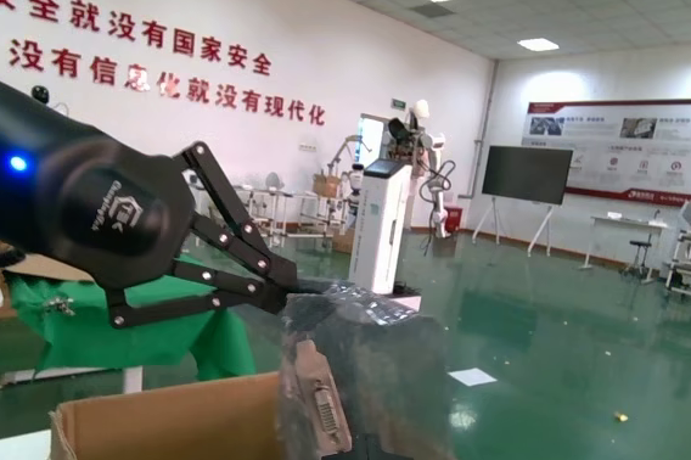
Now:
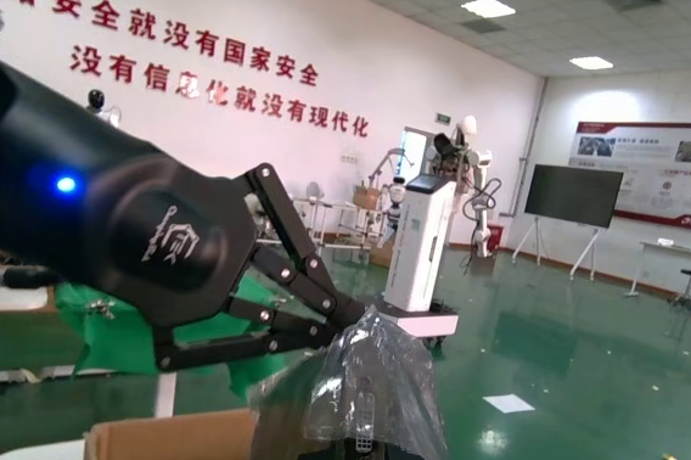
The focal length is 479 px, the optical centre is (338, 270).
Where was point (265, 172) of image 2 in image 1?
[200, 149]
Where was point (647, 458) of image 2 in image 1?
[602, 418]
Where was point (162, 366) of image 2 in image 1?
[116, 324]
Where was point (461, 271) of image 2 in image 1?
[422, 253]
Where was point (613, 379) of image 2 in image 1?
[570, 347]
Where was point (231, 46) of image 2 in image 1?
[180, 37]
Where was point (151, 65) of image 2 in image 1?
[97, 58]
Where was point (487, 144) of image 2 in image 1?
[443, 127]
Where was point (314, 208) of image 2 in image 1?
[274, 199]
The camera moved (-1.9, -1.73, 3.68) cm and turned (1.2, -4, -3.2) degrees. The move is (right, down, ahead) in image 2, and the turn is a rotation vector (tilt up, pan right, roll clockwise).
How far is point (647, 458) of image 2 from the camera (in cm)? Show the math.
Same point in image 1: (602, 418)
Lens distortion: small
With the camera's turn undone = (602, 418) rotated by (-1.2, 4, 3.2) degrees = (640, 452)
Parallax in x = 640 − 647 = -7 px, too small to triangulate
Depth ≈ 234.5 cm
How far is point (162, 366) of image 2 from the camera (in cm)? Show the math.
Same point in image 1: (116, 324)
Lens distortion: small
With the camera's turn undone = (116, 324) rotated by (-1.2, 4, 3.2) degrees = (152, 321)
Parallax in y = 321 − 366 = -45 px
Pixels from centre = 321 − 270 = 51 px
Depth = (focal length × move down − pixels from centre × move ahead) / parallax = (479 × (-1.73) − 51 × 3.68) / (-45) = (-828.67 − 187.68) / (-45) = -1016.35 / (-45) = 22.6 cm
